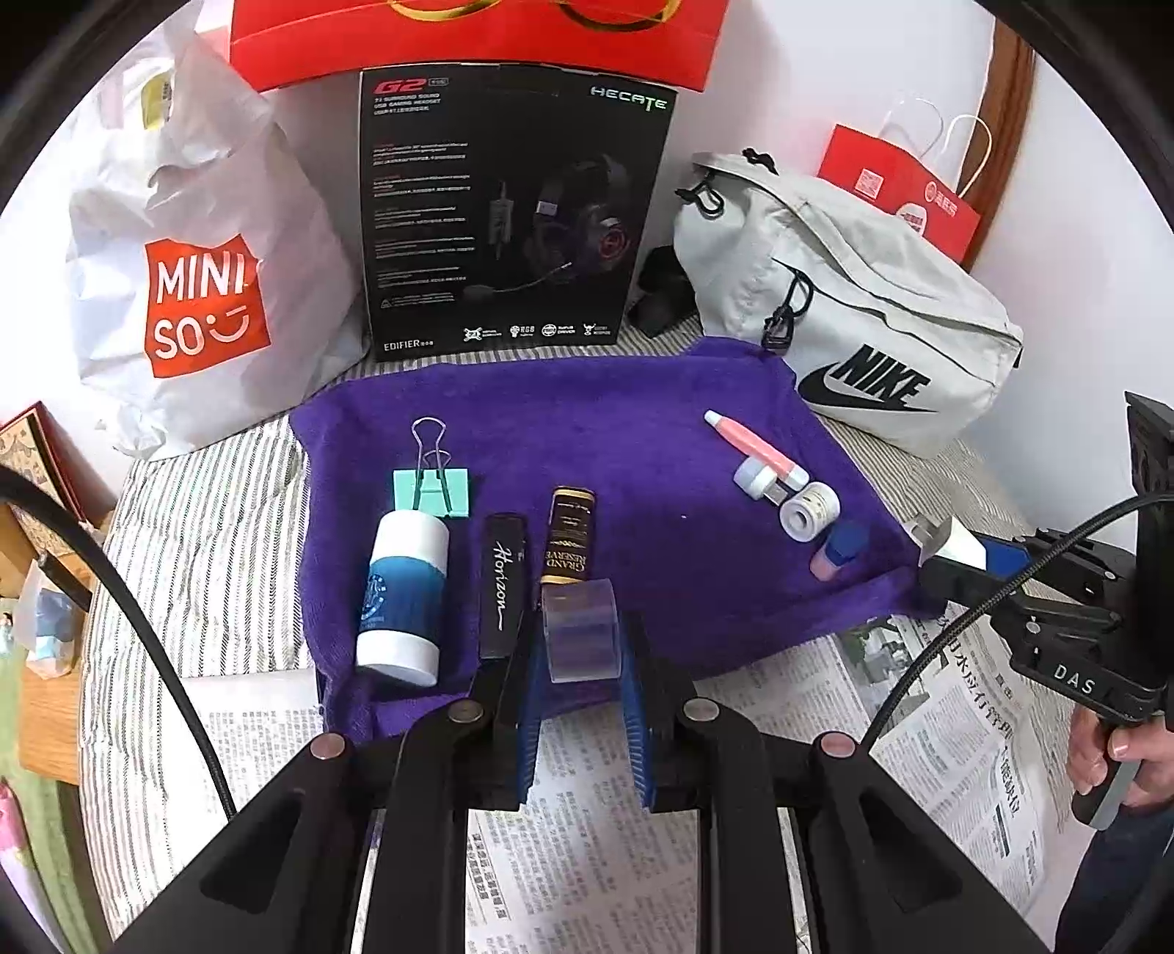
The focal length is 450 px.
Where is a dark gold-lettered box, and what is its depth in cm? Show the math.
Pixel: (569, 540)
Opposite edges: (547, 535), (592, 541)
Size in pixels = √((592 - 547)² + (541 - 535)²) = 45 px
Physical size ≈ 2.3 cm
Distance from the camera = focal length · physical size / size in pixels = 450 · 2.3 / 45 = 23.0 cm
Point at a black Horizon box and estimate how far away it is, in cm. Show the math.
Pixel: (503, 580)
Opposite edges: (481, 586), (526, 587)
Size in pixels = √((526 - 481)² + (587 - 586)²) = 45 px
Physical size ≈ 2.2 cm
Distance from the camera = focal length · physical size / size in pixels = 450 · 2.2 / 45 = 22.0 cm
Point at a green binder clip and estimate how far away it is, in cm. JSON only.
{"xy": [431, 489], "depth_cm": 23.2}
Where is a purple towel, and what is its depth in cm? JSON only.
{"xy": [624, 441], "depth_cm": 29.7}
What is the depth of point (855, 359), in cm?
30.4
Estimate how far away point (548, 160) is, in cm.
23.4
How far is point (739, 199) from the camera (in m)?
0.283
